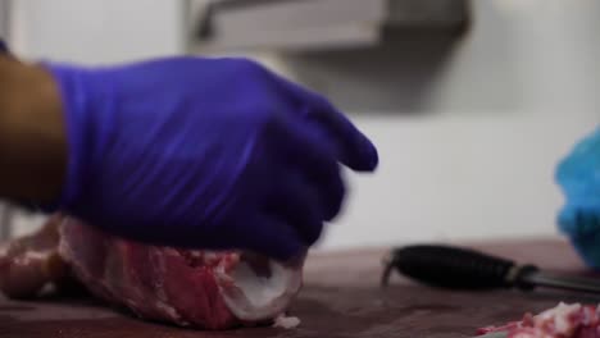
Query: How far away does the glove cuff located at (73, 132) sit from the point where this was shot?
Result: about 667 mm
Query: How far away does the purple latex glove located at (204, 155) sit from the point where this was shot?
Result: about 690 mm
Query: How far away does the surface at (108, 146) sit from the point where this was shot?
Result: about 679 mm
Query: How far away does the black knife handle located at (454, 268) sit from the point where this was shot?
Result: about 1057 mm
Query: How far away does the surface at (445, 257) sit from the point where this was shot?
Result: about 1068 mm
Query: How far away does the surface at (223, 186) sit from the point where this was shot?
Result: about 693 mm
